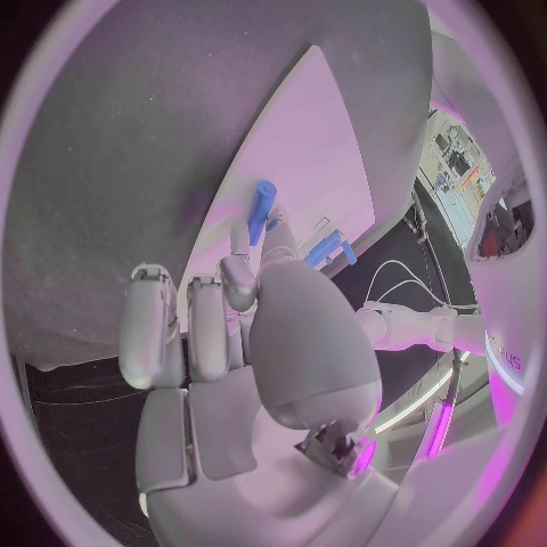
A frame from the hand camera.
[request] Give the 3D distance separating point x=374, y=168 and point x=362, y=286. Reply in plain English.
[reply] Close to 685 mm.
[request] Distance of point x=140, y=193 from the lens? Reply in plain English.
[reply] Roughly 66 mm from the viewpoint.
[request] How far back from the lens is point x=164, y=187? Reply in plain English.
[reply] 74 mm, roughly.
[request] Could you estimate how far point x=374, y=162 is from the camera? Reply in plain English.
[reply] It's about 143 mm away.
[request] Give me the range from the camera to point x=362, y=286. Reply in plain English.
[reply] Looks like 714 mm.
